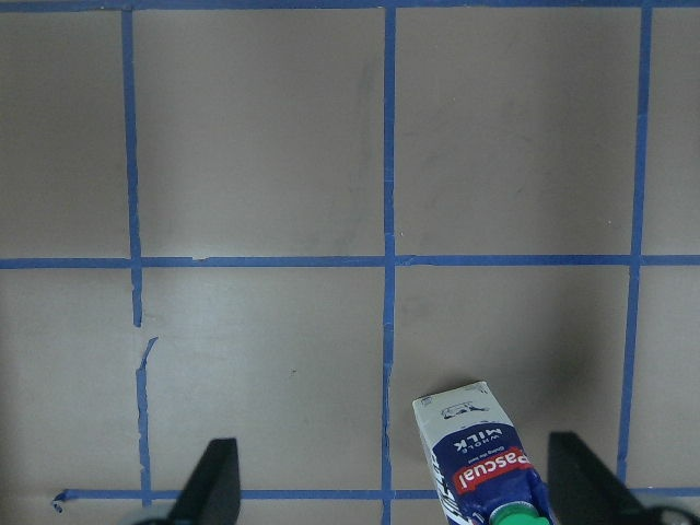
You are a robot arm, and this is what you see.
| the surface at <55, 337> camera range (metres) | 0.499 |
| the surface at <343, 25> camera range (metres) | 0.465 |
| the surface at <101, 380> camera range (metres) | 0.503 |
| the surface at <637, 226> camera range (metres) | 0.485 |
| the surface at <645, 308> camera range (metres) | 0.494 |
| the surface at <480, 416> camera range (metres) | 0.410 |
